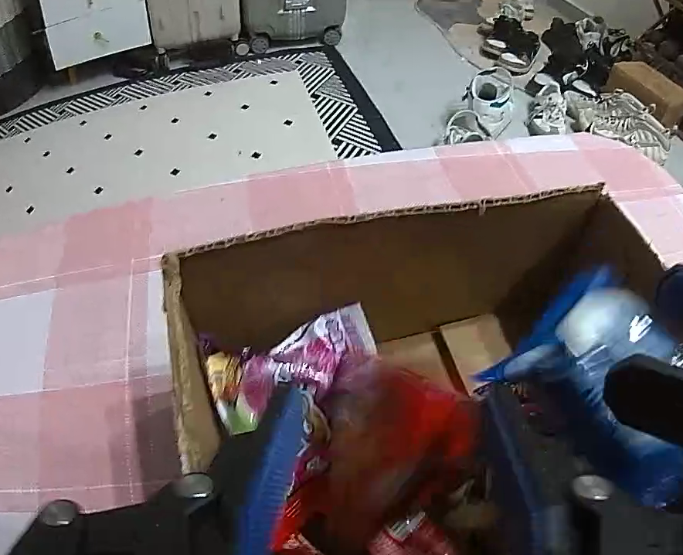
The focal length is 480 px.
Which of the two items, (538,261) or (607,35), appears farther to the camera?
(607,35)

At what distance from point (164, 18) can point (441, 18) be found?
4.118 ft

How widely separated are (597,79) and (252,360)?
1801 millimetres

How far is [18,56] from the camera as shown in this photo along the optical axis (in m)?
1.423

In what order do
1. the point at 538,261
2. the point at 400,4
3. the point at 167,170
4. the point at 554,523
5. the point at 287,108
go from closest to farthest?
the point at 554,523 → the point at 538,261 → the point at 167,170 → the point at 287,108 → the point at 400,4

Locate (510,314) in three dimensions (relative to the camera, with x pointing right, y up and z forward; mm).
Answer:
(111, -24, 303)

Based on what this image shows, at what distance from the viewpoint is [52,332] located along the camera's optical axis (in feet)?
1.021

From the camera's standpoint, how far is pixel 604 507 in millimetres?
63

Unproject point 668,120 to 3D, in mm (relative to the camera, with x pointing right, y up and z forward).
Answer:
(1126, 556, 1315)

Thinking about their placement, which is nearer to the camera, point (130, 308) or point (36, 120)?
point (130, 308)

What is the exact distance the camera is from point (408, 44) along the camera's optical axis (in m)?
1.825

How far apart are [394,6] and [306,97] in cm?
99.2

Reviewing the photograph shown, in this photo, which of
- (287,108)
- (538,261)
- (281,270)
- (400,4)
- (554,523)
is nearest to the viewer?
(554,523)

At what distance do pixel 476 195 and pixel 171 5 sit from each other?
163.5 centimetres

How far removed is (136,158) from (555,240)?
137.5 centimetres

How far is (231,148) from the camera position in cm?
137.8

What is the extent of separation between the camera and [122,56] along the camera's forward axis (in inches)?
64.95

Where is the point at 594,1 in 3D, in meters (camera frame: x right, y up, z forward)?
(1.292, 1.476, 1.950)

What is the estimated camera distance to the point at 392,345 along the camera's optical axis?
11.52 inches

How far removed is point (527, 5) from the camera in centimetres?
197.3

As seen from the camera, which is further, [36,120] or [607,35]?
[607,35]

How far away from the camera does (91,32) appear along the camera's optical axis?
145.8 centimetres

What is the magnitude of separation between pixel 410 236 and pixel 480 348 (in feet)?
0.357
